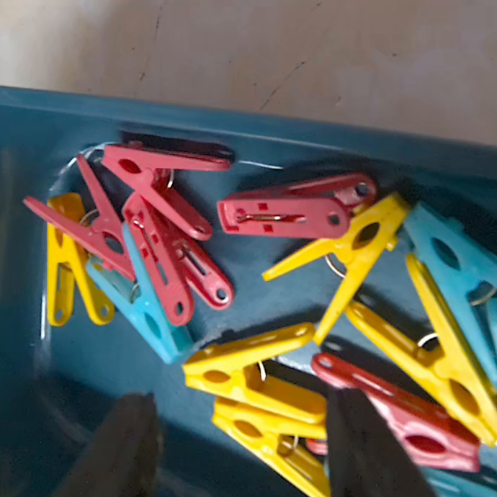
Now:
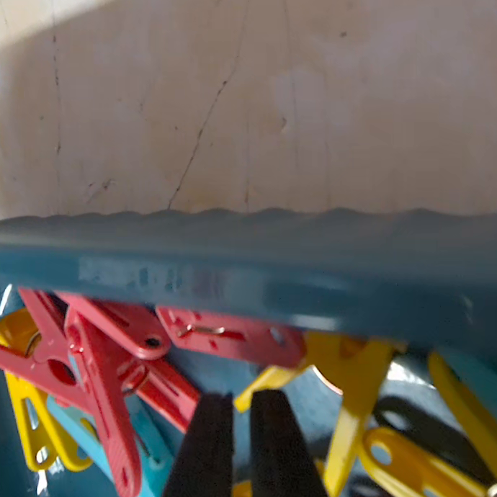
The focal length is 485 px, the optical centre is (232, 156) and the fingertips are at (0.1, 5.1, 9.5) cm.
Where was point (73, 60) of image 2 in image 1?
[178, 13]
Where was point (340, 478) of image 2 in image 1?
[326, 331]
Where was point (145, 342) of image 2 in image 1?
[190, 230]
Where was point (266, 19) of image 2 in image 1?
[345, 29]
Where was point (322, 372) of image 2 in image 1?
[334, 258]
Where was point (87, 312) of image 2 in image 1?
[149, 196]
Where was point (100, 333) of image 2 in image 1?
[159, 213]
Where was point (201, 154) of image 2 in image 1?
[269, 106]
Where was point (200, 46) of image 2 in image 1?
[291, 33]
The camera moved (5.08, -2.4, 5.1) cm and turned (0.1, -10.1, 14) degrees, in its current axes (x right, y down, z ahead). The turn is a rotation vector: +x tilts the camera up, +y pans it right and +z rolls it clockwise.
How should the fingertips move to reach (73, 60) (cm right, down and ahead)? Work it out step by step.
Same point in image 1: (178, 13)
Lens distortion: small
Corrected for the turn = (178, 13) rotated by (-0.1, 10.1, -14) degrees = (230, 22)
Disparity in x = 230 - 73 = 157 px
Pixels from centre = 230 - 232 = -2 px
Depth = (focal length * move right - pixels from centre * move ahead) / disparity = (485 * 5.08 - (-2) * 5.1) / 157 = (2463.8 - (-10.2)) / 157 = 2474 / 157 = 15.8 cm
Right of the camera: about -5.2 cm
Down from the camera: about -2.9 cm
From the fingertips = (right, down, depth) - fingertips = (-5.2, -2.9, 15.8) - (0.1, 5.1, 9.5) = (-5.3, -8.0, 6.3) cm
Would the fingertips close on that exact spot? no
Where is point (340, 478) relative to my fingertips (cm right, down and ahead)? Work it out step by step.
Same point in image 1: (326, 331)
Lens distortion: small
Corrected for the turn = (326, 331) rotated by (-0.1, 10.1, -14) degrees = (461, 302)
Disparity in y = 302 - 478 = -176 px
Pixels from centre = 302 - 156 = 146 px
Depth = (focal length * move down - pixels from centre * move ahead) / disparity = (485 * (-2.4) - 146 * 5.1) / (-176) = (-1164 - 744.6) / (-176) = -1908.6 / (-176) = 10.8 cm
Right of the camera: about 2.4 cm
Down from the camera: about 6.7 cm
From the fingertips = (right, down, depth) - fingertips = (2.4, 6.7, 10.8) - (0.1, 5.1, 9.5) = (2.3, 1.6, 1.3) cm
Would the fingertips close on that exact spot? no
